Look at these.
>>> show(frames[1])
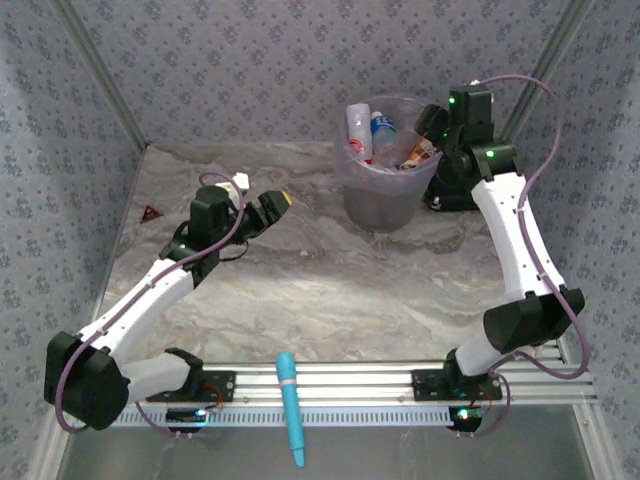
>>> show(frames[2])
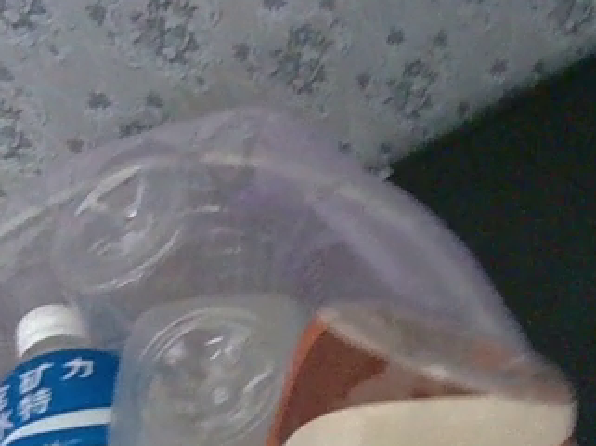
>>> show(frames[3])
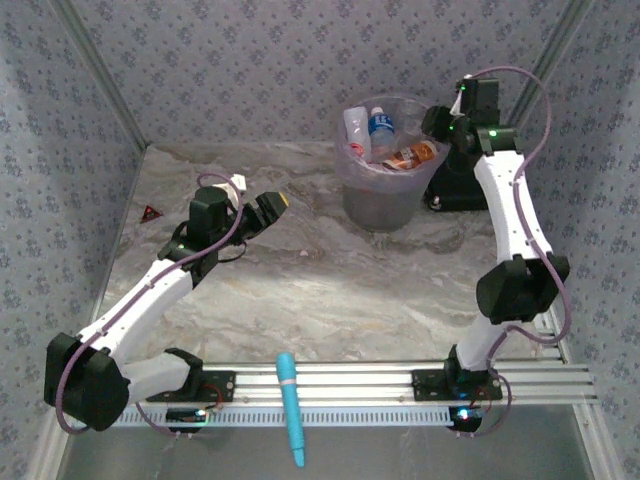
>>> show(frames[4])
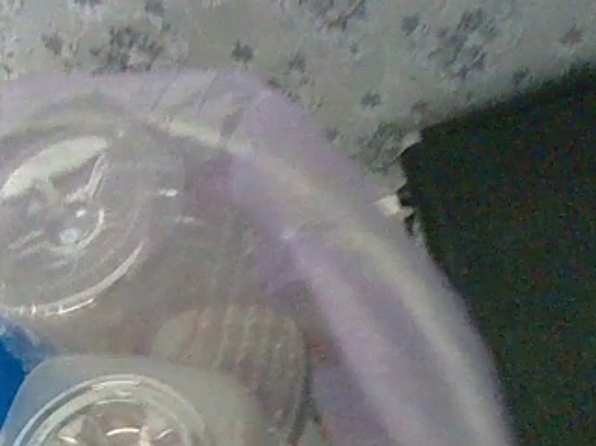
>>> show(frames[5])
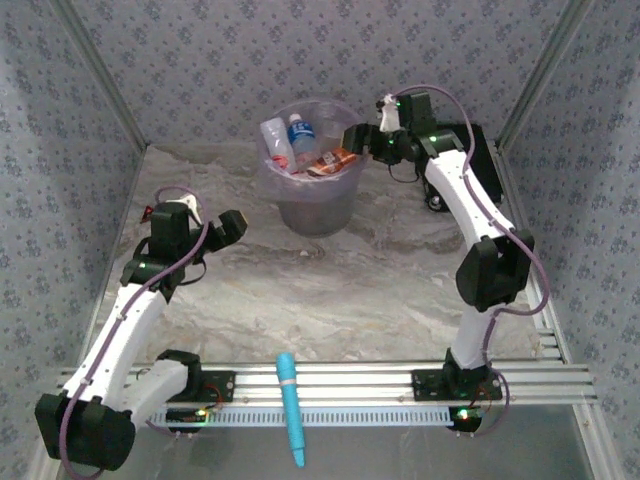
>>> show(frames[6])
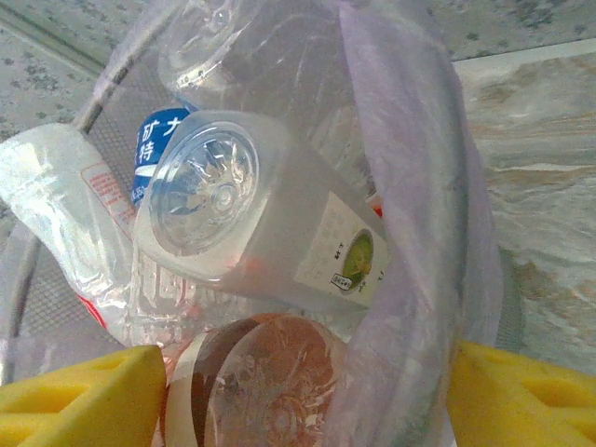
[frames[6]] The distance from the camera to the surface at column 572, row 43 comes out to 33.0 centimeters.
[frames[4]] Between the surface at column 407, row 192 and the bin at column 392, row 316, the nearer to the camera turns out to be the bin at column 392, row 316.
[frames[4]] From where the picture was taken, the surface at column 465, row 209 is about 40.6 centimeters away.
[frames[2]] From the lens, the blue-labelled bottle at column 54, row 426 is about 23.0 centimeters away.
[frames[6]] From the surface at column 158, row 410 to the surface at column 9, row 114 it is 69.0 centimeters.
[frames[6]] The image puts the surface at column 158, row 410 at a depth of 9.0 centimeters.
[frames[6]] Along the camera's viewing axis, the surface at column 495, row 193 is 33.3 centimeters out.
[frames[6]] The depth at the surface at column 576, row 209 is 29.2 centimeters.
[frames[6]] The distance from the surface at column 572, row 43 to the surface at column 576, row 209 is 16.0 centimeters.
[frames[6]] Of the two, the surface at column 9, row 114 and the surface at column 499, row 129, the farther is the surface at column 9, row 114.
